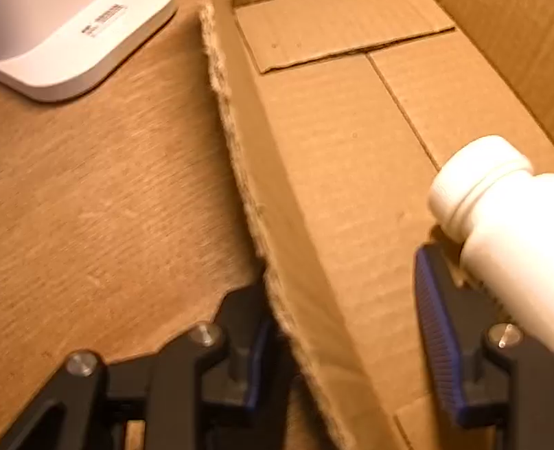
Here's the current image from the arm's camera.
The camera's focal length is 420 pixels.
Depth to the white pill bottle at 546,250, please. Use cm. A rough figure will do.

Approximately 9 centimeters.

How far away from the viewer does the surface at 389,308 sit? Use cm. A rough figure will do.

Looks like 12 centimeters.

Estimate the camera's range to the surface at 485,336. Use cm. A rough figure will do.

It's about 8 centimeters away.

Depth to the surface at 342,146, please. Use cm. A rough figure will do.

Close to 15 centimeters.

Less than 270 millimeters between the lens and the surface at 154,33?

yes

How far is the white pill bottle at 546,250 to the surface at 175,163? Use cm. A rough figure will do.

13 centimeters or so.

